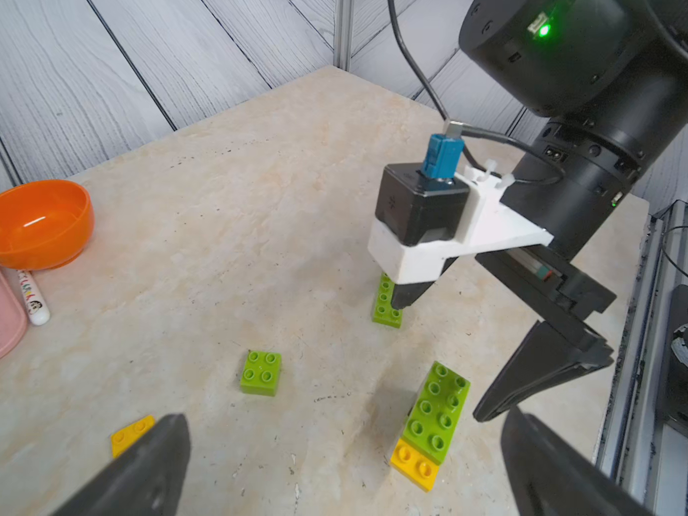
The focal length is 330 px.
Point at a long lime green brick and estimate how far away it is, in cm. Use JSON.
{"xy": [434, 414], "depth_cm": 24.4}
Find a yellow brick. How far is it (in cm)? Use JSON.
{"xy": [408, 460], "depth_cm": 22.6}
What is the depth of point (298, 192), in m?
0.496
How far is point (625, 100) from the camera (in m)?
0.159
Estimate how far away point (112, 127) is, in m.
0.510
